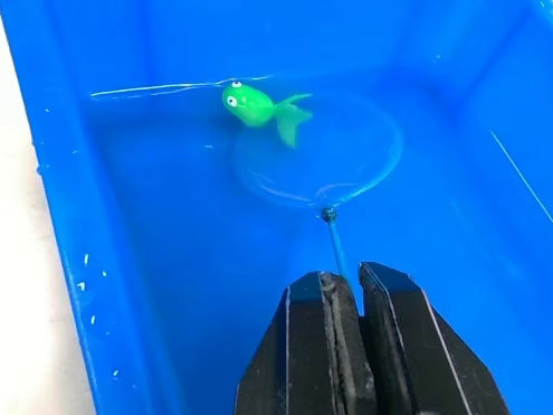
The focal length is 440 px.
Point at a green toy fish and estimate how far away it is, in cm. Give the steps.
Location: (244, 101)
Opposite edges: (230, 86), (302, 121)
Size in pixels = √((302 − 230)² + (121 − 86)²) = 80 px
Physical size ≈ 3.4 cm
Depth = focal length × physical size / size in pixels = 440 × 3.4 / 80 = 18.7 cm
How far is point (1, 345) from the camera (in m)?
0.14
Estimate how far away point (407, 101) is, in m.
0.22
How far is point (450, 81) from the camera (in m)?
0.22
